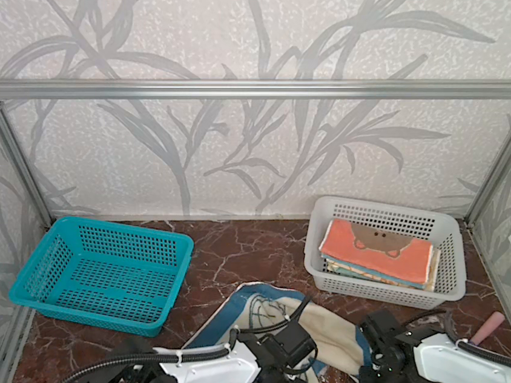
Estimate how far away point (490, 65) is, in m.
0.955
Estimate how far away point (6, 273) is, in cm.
109.4
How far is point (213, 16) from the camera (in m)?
0.878
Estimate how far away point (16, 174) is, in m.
1.117
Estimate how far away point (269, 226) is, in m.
1.236
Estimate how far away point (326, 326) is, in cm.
97.2
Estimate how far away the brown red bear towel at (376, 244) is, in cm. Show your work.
Actual size ≈ 28.0 cm
Edge pixels: (320, 226), (432, 262)
Size in the image = √((432 − 320)² + (262 − 226)²) = 118 px
Focal length ≈ 450 px
Depth = focal length × actual size / size in the image = 450 × 28.0 / 118 = 106.8 cm
